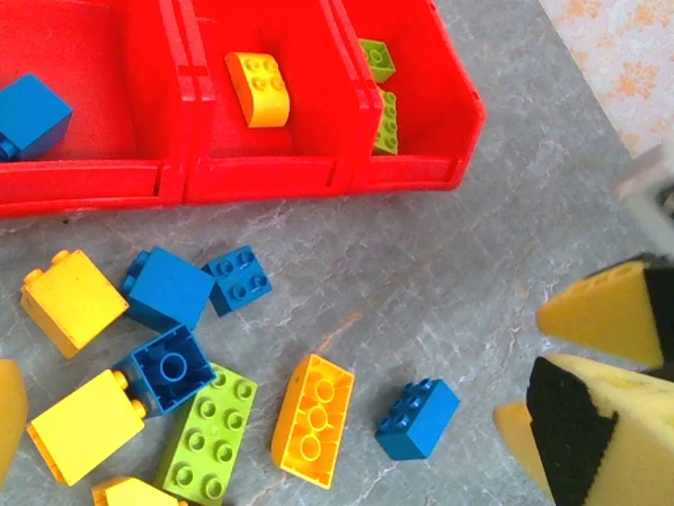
Q1. Using only one horizontal arrow key, which one, right or left, walks a crosshair from the green brick located at <201, 452> onto the yellow lego located at <72, 303>?
[A] right
[B] left
A1. [B] left

Q2. Were the two exactly the same model, which would appear tinier in this gripper's view, the yellow brick located at <253, 72> or the yellow lego located at <72, 303>?
[A] the yellow brick
[B] the yellow lego
A2. [A] the yellow brick

Q3. Is the yellow lego located at <72, 303>'s pixel column index in the image higher than the green brick located at <201, 452>'s?
[A] yes
[B] no
A3. [B] no

